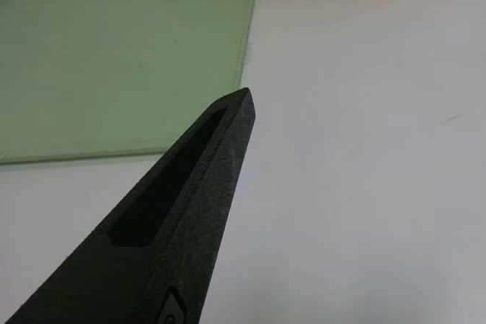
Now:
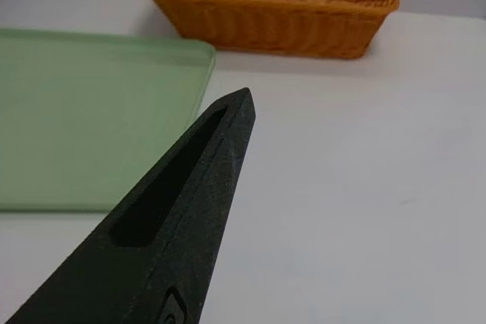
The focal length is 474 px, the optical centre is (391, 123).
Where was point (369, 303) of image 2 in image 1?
[418, 219]
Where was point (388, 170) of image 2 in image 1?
[433, 87]
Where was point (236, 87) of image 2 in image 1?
[279, 12]
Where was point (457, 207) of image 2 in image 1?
out of view
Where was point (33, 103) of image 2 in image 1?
[102, 51]
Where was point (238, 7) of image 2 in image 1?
out of view
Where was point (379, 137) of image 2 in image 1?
[423, 52]
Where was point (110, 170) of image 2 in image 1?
[179, 110]
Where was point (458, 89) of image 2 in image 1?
out of view
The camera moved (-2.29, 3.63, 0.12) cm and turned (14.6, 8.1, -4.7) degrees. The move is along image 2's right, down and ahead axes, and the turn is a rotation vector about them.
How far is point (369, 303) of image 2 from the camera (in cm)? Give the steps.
Match in image 1: (418, 219)
Lens distortion: small
With the camera's turn undone = (418, 219) rotated by (-14.6, -8.1, 4.7) degrees = (336, 355)
Parallax in y = 355 - 303 = 52 px
Pixels from centre = 355 - 123 = 232 px
Depth = (focal length × move down - pixels from centre × move ahead) / parallax = (474 × 3.63 - 232 × 0.12) / 52 = (1720.62 - 27.84) / 52 = 1692.78 / 52 = 32.6 cm
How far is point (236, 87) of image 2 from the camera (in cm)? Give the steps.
Match in image 1: (279, 12)
Lens distortion: small
With the camera's turn undone = (279, 12) rotated by (-14.6, -8.1, 4.7) degrees = (214, 121)
Parallax in y = 121 - 87 = 34 px
Pixels from centre = 121 - 123 = -2 px
Depth = (focal length × move down - pixels from centre × move ahead) / parallax = (474 × 3.63 - (-2) × 0.12) / 34 = (1720.62 - (-0.24)) / 34 = 1720.86 / 34 = 50.6 cm
